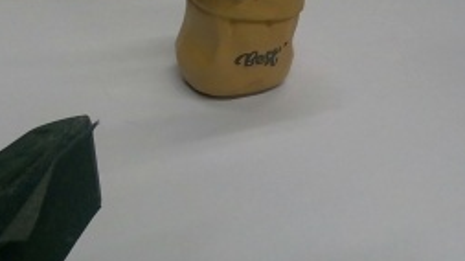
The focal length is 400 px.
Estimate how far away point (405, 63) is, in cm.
35.9
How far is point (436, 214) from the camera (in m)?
0.218
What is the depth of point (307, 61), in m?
0.336
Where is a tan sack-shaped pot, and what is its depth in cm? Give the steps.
Position in the image: (232, 43)
Opposite edges: (184, 16), (293, 36)
Apparent size = √((293 − 184)² + (36 − 16)²) = 111 px
True size ≈ 7.3 cm
Depth = focal length × true size / apparent size = 400 × 7.3 / 111 = 26.3 cm
